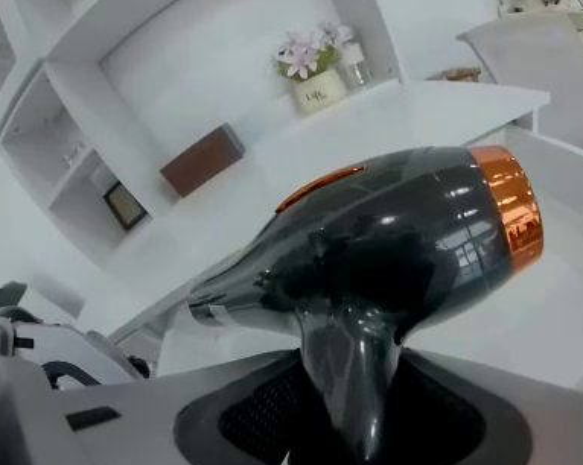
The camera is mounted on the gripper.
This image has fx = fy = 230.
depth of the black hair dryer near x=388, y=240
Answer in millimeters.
71 mm
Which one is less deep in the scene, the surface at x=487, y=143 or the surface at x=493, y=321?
the surface at x=493, y=321
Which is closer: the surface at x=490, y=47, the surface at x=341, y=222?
the surface at x=341, y=222
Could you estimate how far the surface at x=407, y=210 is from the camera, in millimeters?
70 mm
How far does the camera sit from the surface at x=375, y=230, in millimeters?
74 mm
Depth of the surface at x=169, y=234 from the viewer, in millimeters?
425 mm
